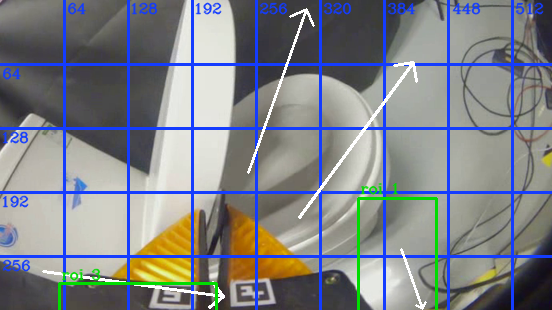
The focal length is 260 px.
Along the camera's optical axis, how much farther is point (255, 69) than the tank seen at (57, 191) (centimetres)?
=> My estimate is 35 centimetres.
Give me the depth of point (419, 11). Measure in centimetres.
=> It's about 85 centimetres away.
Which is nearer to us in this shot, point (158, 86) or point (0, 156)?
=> Looks like point (0, 156).
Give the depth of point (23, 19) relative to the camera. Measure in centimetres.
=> I'd estimate 35 centimetres.
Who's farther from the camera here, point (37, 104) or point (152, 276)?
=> Point (37, 104) is the farther one.
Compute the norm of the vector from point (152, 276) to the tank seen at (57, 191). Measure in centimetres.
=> Roughly 41 centimetres.
